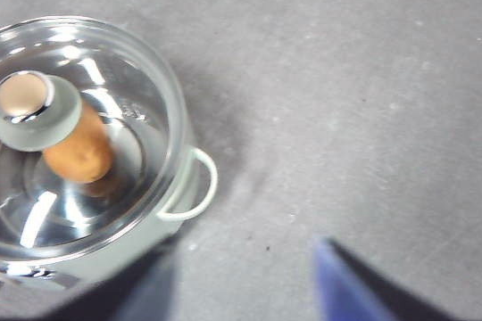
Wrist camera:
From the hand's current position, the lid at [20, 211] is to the left.
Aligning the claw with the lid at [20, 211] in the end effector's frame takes 23.2 centimetres to the left and 12.1 centimetres down.
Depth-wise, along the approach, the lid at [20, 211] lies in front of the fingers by 25.3 centimetres.
